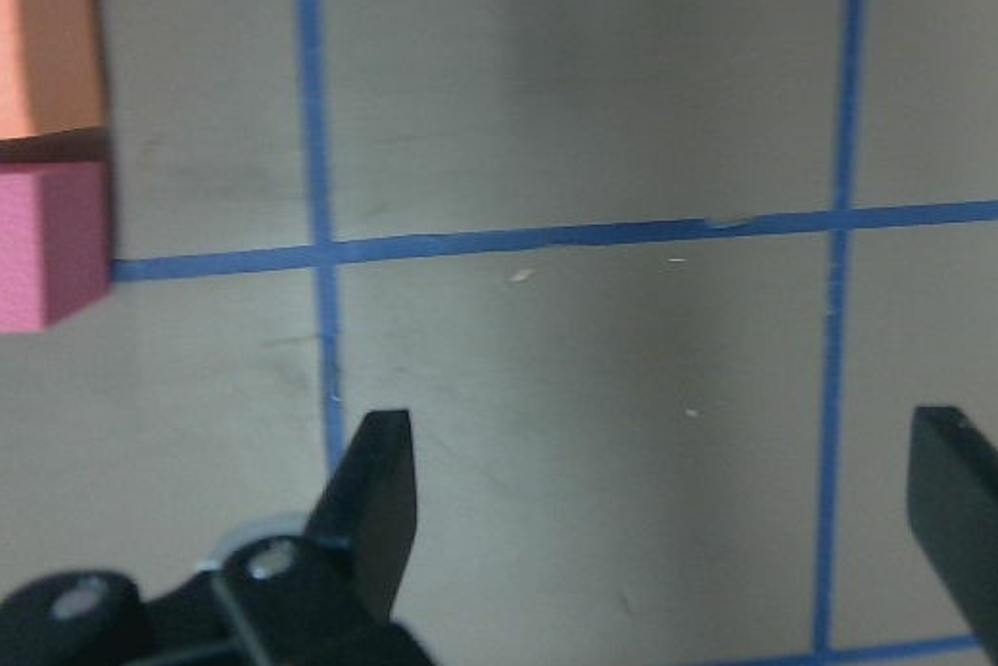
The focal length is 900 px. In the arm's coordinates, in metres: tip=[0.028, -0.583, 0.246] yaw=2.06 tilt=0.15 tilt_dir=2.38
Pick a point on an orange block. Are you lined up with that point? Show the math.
Orange block: at (33, 35)
Going straight down, the gripper lands at: (554, 208)
Error right in the picture ~ -0.191 m
Error up in the picture ~ 0.078 m
Picture right, in the arm's axes = (cos(yaw), sin(yaw)) = (cos(2.06), sin(2.06)) = (-0.470, 0.883)
Picture up, in the arm's axes = (-sin(yaw), cos(yaw)) = (-0.883, -0.470)
Move = error right * picture right + error up * picture up = -0.191 * (-0.470, 0.883) + 0.078 * (-0.883, -0.470) = (0.021, -0.205) m
Target = tip + move = (0.028, -0.583) + (0.021, -0.205) = (0.049, -0.788) m
Length of the move = sqrt(0.021**2 + (-0.205)**2) = 0.206 m
Lined up (within 0.02 m)? 0.206 >= 0.02, so no
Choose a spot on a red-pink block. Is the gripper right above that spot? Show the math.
Red-pink block: at (37, 217)
Going straight down, the gripper lands at: (554, 208)
Error right in the picture ~ -0.193 m
Error up in the picture ~ 0.012 m
Picture right, in the arm's axes = (cos(yaw), sin(yaw)) = (cos(2.06), sin(2.06)) = (-0.470, 0.883)
Picture up, in the arm's axes = (-sin(yaw), cos(yaw)) = (-0.883, -0.470)
Move = error right * picture right + error up * picture up = -0.193 * (-0.470, 0.883) + 0.012 * (-0.883, -0.470) = (0.080, -0.176) m
Target = tip + move = (0.028, -0.583) + (0.080, -0.176) = (0.108, -0.759) m
Length of the move = sqrt(0.080**2 + (-0.176)**2) = 0.193 m
Lined up (within 0.02 m)? 0.193 >= 0.02, so no
